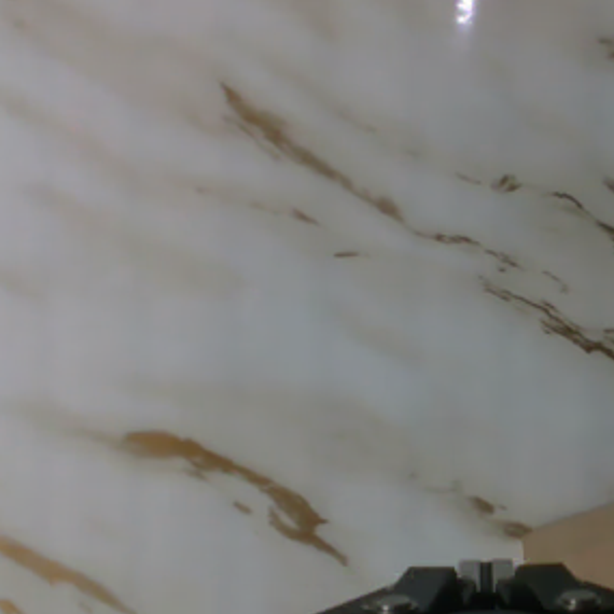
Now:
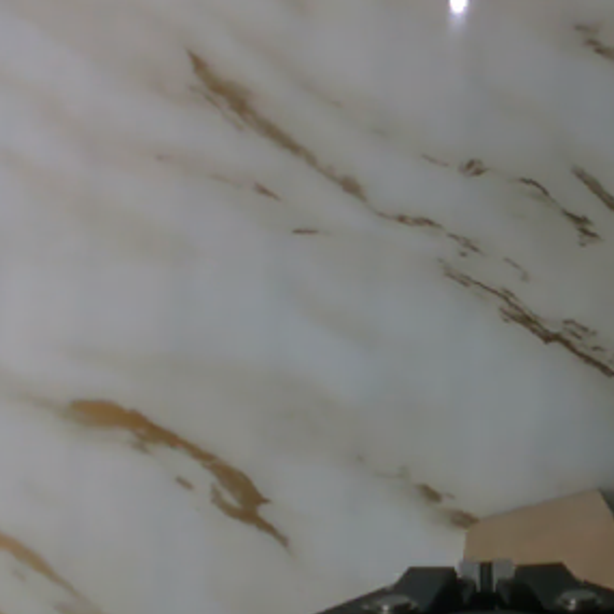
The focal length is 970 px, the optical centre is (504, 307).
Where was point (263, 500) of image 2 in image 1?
[321, 521]
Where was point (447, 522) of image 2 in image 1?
[500, 533]
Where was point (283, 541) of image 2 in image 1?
[342, 560]
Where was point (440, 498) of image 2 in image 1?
[493, 510]
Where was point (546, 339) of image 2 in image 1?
[587, 348]
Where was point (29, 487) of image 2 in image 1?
[86, 521]
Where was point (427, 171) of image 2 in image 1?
[462, 189]
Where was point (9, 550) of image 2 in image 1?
[70, 583]
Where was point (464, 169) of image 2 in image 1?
[497, 185]
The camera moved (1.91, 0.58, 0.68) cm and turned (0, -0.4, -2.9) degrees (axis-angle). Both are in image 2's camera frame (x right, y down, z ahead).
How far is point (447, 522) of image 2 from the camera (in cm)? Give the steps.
In image 1: (500, 533)
Lens distortion: small
Corrected for the turn = (500, 533) rotated by (0, 0.4, 2.9) degrees = (495, 533)
Parallax in x = 495 − 447 = 48 px
Pixels from centre = 495 − 504 = -9 px
Depth = (focal length × move right − pixels from centre × move ahead) ÷ parallax = (970 × 1.91 − (-9) × 0.68) ÷ 48 = (1852.7 − (-6.12)) ÷ 48 = 1858.82 ÷ 48 = 38.7 cm
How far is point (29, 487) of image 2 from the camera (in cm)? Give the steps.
In image 1: (86, 521)
Lens distortion: small
Corrected for the turn = (86, 521) rotated by (0, 0.4, 2.9) degrees = (84, 499)
Parallax in x = 84 − 29 = 55 px
Pixels from centre = 84 − 504 = -420 px
Depth = (focal length × move right − pixels from centre × move ahead) ÷ parallax = (970 × 1.91 − (-420) × 0.68) ÷ 55 = (1852.7 − (-285.6)) ÷ 55 = 2138.3 ÷ 55 = 38.9 cm
